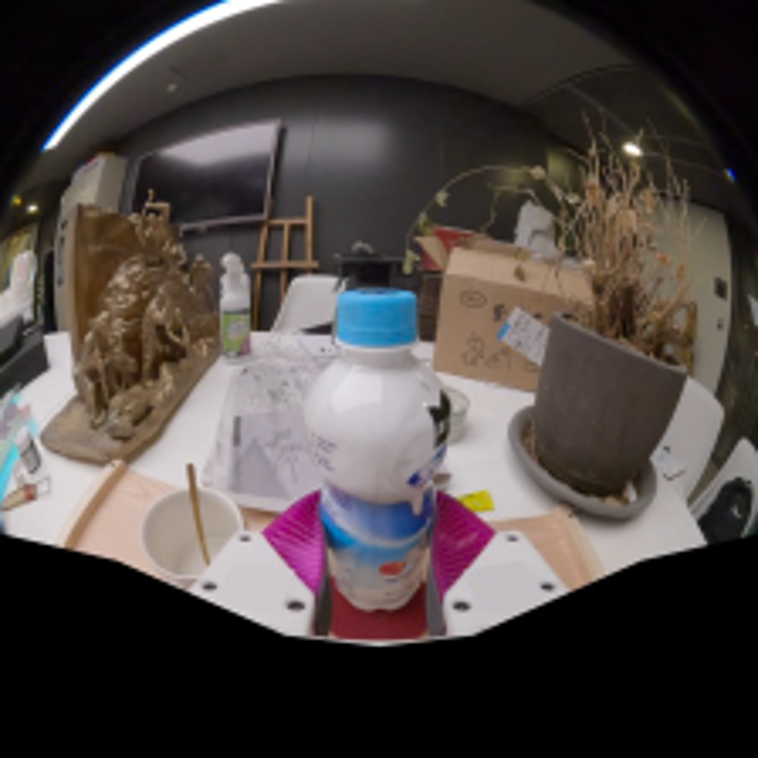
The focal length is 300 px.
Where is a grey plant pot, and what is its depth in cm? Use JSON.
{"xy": [600, 407], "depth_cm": 24.6}
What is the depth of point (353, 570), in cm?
11.6
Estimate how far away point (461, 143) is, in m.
1.721
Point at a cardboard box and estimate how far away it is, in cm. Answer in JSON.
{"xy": [478, 289], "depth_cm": 54.9}
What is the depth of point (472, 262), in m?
0.567
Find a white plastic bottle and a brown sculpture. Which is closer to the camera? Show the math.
White plastic bottle: at (377, 421), depth ≈ 8.6 cm
Brown sculpture: at (153, 333), depth ≈ 38.6 cm
Depths: 8.6 < 38.6
Answer: white plastic bottle
